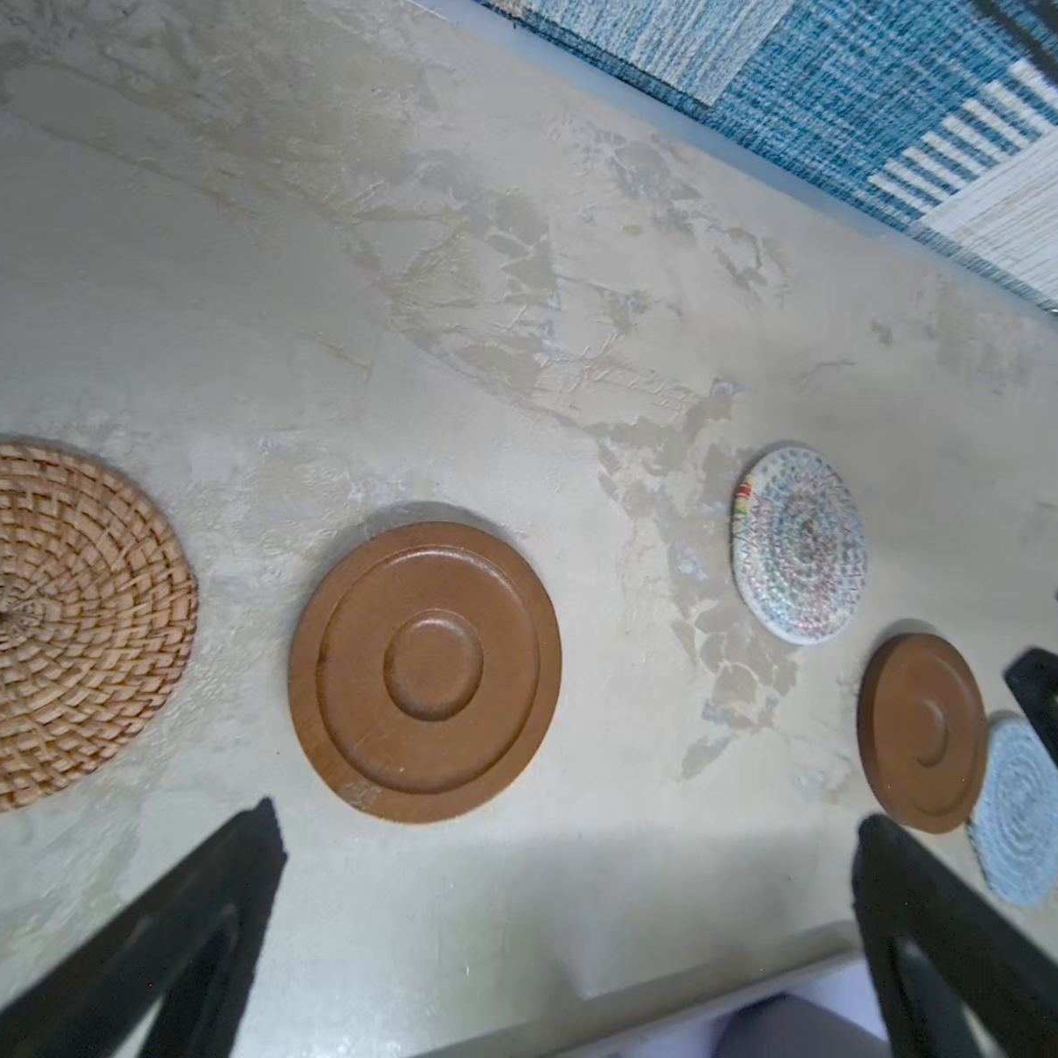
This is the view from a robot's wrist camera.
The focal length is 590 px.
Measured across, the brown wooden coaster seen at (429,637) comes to 11 centimetres.
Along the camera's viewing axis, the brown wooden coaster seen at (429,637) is 24 centimetres out.
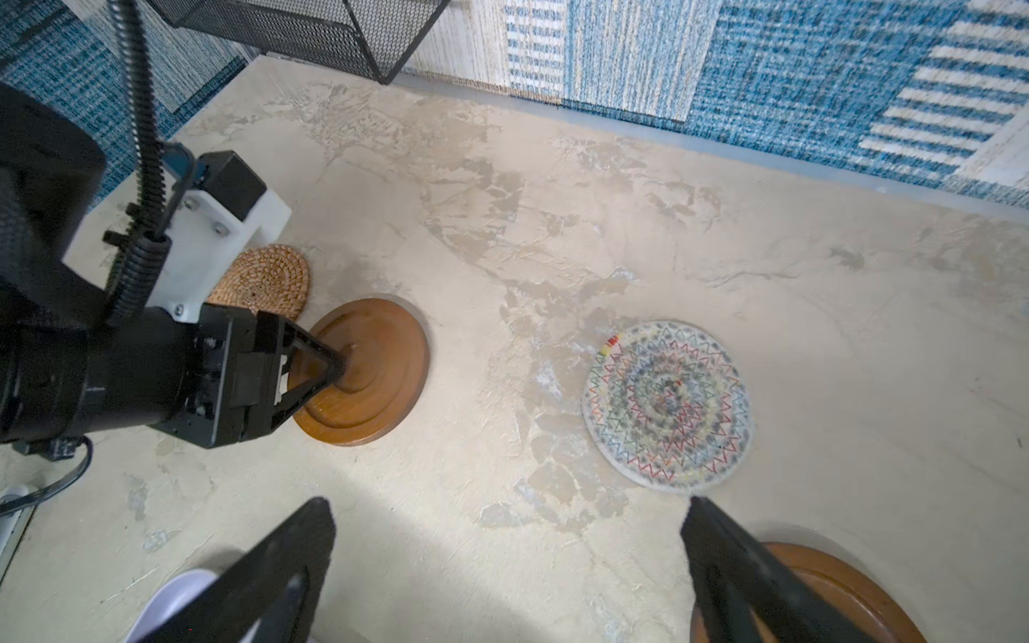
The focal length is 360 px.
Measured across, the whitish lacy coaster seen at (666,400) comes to 11 centimetres.
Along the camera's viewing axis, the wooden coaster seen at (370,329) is 29 centimetres out.
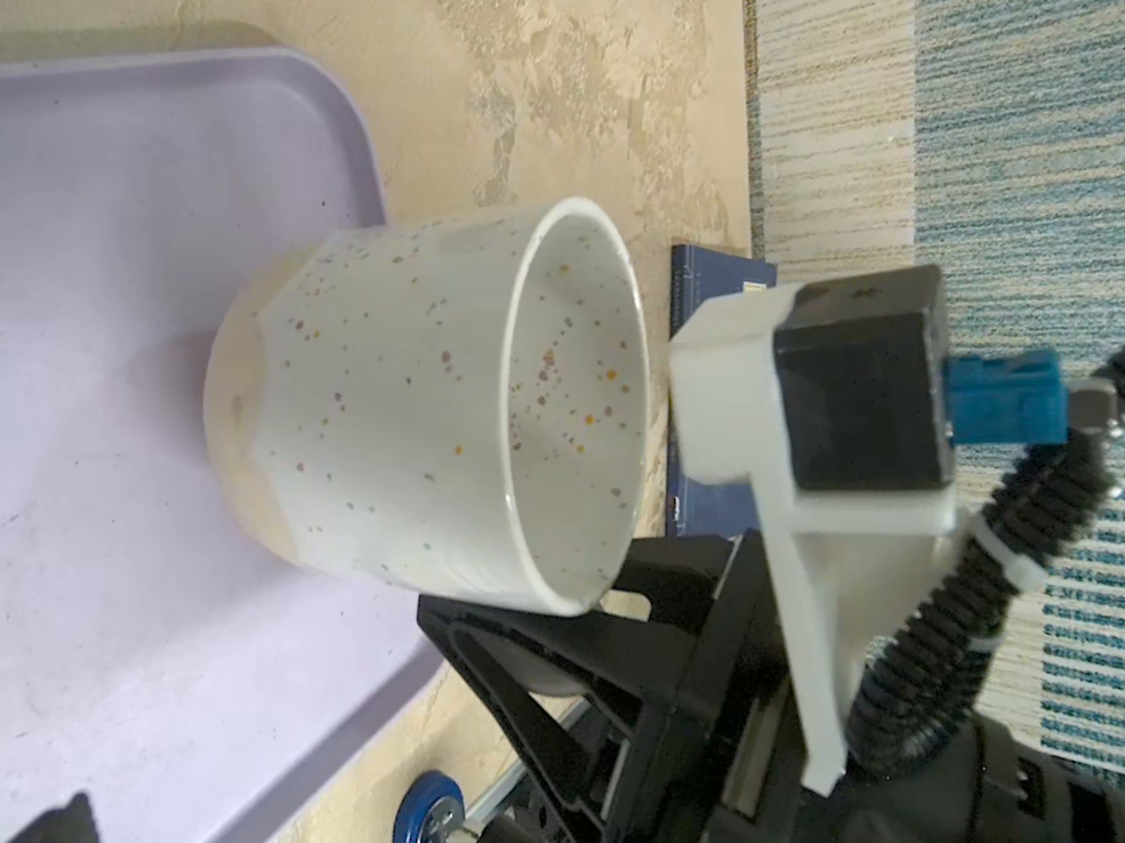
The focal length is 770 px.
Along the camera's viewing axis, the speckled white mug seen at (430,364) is 16 centimetres out.
